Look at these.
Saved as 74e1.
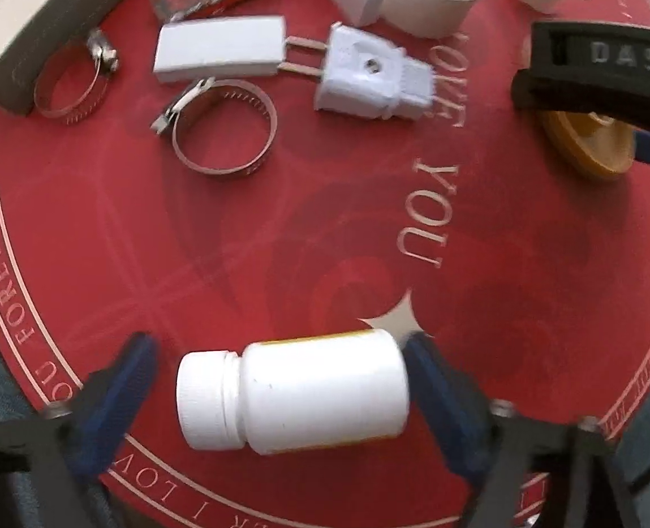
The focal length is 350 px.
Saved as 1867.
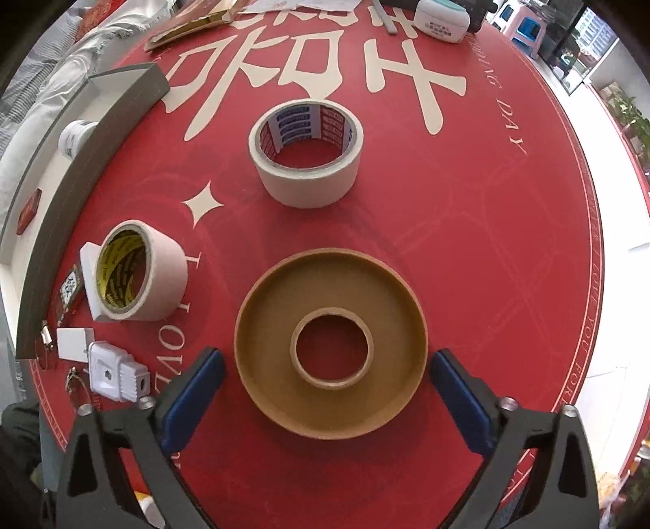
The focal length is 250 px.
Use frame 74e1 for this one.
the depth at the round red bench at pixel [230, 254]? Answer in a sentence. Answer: The estimated depth of the round red bench at pixel [230, 254] from the camera is 116 millimetres.
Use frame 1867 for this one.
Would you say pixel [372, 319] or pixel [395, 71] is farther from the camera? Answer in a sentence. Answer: In terms of distance to the camera, between pixel [372, 319] and pixel [395, 71] the larger belongs to pixel [395, 71].
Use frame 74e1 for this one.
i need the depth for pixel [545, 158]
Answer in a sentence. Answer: Seen from the camera, pixel [545, 158] lies at a depth of 136 millimetres.
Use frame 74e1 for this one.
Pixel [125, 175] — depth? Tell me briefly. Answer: The camera depth at pixel [125, 175] is 111 millimetres.
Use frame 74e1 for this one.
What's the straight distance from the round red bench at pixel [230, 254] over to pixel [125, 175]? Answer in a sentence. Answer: The segment joining the round red bench at pixel [230, 254] and pixel [125, 175] has a length of 51 millimetres.
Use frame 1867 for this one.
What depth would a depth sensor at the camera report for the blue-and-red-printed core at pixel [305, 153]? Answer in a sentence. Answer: The camera sees the blue-and-red-printed core at pixel [305, 153] at a depth of 129 millimetres.
